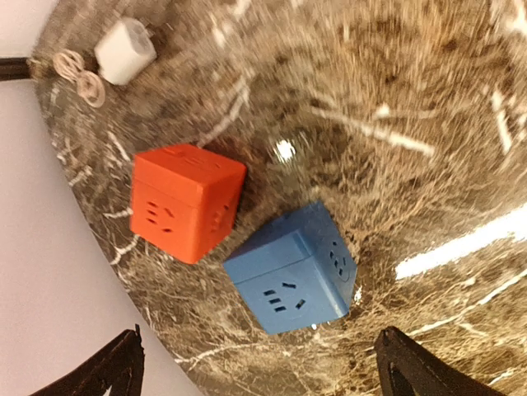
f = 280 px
If this photo were mirrored horizontally, would the orange socket appear to the right or left of the blue cube adapter?
right

Counting items across the picture from one side, which side, right or left, should you count from for the orange socket to be counted before the blue cube adapter?
left

